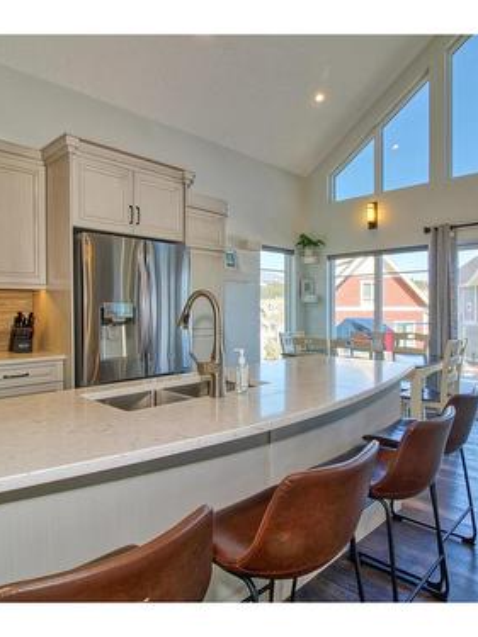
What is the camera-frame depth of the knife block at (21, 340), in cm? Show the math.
Edge pixels: (21, 327), (21, 353)
True span parallel to the image plane ≈ 19.7 cm
Apparent span = 353 - 327 = 26 px
Focal length ≈ 420 px
Depth = focal length × true span / apparent span = 420 × 19.7 / 26 = 318.2 cm
